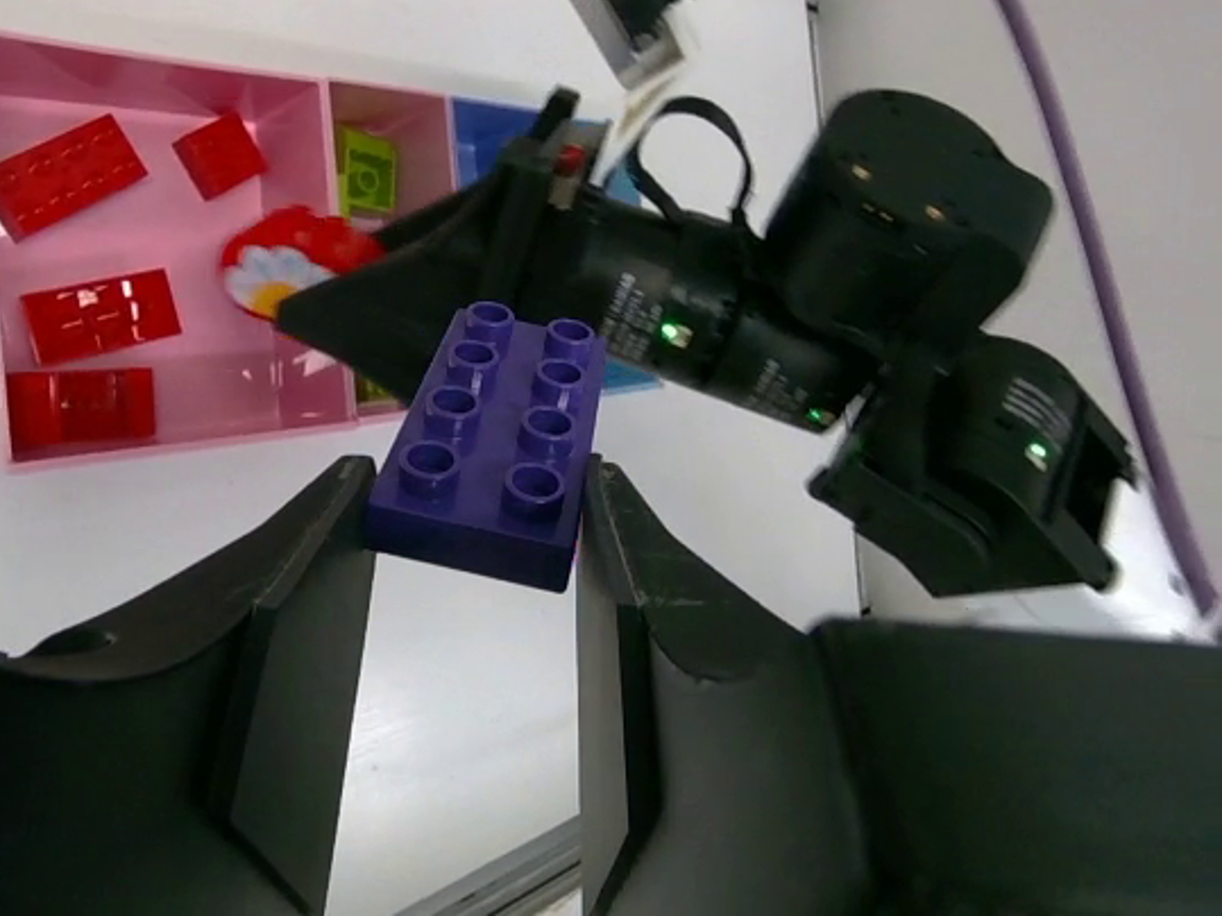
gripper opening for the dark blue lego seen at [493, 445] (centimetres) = 3
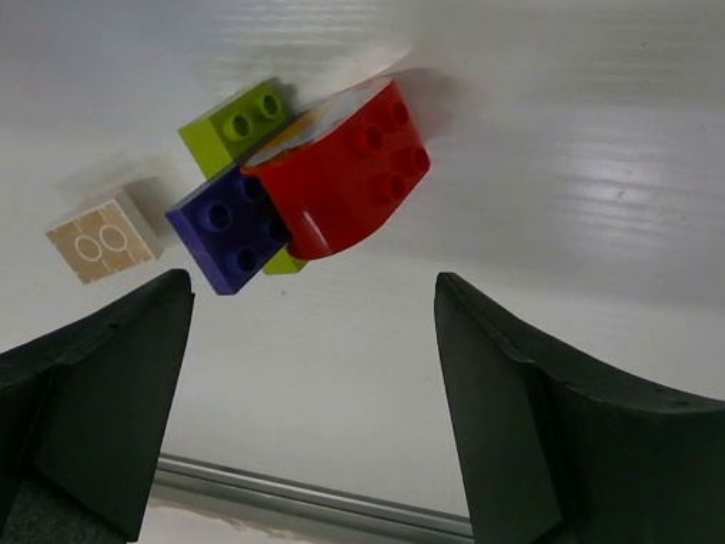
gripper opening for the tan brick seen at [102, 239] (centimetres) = 3
